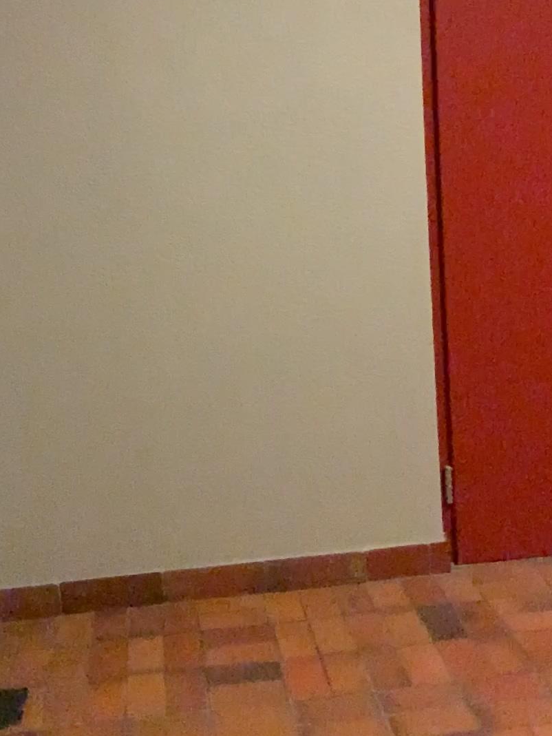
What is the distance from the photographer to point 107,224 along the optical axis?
3.03 metres

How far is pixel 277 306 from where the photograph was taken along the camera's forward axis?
3.14m

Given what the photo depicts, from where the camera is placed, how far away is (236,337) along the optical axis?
3.15 m

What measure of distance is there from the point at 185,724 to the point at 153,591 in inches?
26.9

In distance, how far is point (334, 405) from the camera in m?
3.23

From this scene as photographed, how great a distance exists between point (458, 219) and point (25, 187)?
1.24 meters

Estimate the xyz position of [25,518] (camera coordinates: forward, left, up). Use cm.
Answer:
(320, 73, -43)

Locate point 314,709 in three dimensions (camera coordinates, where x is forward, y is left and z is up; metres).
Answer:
(2.68, -0.09, -0.80)

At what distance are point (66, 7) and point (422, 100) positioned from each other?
3.37ft

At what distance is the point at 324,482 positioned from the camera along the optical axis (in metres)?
3.29

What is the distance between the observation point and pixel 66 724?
2659mm

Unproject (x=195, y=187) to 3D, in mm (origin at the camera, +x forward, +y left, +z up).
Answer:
(3038, 226, 504)

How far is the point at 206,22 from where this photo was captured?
9.62ft

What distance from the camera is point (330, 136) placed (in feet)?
9.99

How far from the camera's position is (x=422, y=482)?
10.9ft
